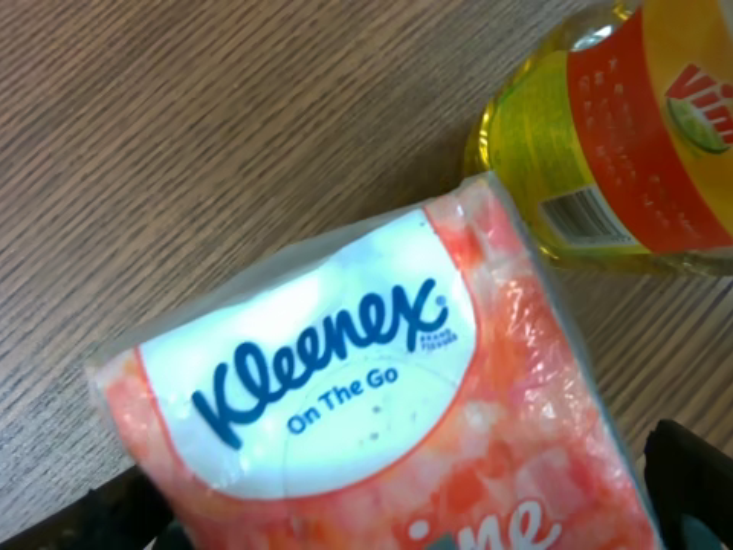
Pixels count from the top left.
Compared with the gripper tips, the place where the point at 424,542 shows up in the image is lower.
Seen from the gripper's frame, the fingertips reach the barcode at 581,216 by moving 3.4 centimetres to the right, 3.4 centimetres up and 4.0 centimetres forward.
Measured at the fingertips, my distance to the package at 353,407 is 4.2 centimetres.
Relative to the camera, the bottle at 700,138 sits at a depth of 7.1 centimetres.
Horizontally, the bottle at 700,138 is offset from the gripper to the right.
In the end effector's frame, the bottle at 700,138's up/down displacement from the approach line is 5.9 centimetres up.
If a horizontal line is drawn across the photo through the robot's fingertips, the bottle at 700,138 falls above it.
